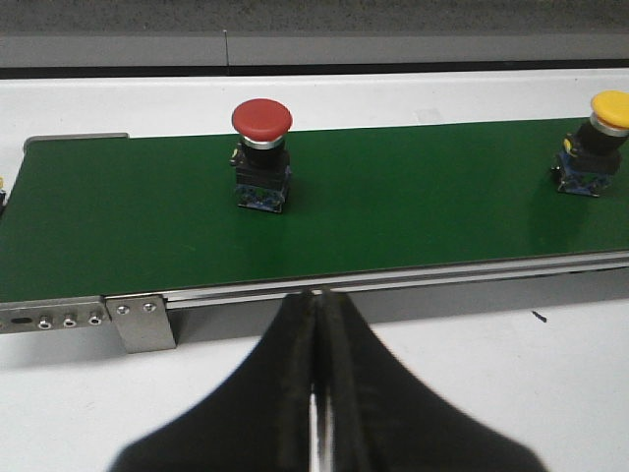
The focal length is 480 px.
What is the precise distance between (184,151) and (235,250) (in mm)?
111

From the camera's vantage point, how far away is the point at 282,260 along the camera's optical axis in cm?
32.7

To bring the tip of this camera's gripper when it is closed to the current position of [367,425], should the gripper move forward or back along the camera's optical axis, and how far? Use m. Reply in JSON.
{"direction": "back", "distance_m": 0.056}

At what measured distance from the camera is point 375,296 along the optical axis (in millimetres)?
400

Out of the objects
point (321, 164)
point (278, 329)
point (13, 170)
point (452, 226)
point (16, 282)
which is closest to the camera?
point (278, 329)

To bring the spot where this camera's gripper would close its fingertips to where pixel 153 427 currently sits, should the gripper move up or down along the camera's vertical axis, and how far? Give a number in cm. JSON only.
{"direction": "down", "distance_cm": 10.5}

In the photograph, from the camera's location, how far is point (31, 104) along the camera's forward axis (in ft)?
1.72

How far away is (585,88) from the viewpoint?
0.63m

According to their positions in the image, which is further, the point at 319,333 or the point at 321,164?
the point at 321,164

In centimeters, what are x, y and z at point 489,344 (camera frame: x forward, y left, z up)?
(37.9, -13.6, -10.0)

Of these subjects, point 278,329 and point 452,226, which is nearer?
point 278,329

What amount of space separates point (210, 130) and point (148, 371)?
0.27 meters

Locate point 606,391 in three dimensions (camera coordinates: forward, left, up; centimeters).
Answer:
(35.8, -21.4, -12.9)

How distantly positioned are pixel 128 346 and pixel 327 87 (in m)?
0.38

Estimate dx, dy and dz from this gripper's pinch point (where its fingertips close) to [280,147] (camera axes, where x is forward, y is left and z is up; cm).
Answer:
(20.5, 2.3, 7.9)

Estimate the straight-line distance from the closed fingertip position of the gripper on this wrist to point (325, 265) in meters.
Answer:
0.21

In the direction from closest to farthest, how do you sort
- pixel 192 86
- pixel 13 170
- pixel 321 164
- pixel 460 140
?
pixel 321 164
pixel 460 140
pixel 13 170
pixel 192 86

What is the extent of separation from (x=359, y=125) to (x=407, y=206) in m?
0.20

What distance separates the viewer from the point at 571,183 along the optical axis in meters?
0.38

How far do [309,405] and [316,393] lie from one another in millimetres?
38

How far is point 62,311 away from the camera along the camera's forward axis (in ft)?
0.97

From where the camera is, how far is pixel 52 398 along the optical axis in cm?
32.7

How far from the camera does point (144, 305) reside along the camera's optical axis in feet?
1.01

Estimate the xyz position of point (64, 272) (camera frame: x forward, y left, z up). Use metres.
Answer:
(0.308, 0.158, -0.036)

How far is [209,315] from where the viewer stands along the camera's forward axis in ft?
1.24

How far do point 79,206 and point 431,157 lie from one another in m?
0.28
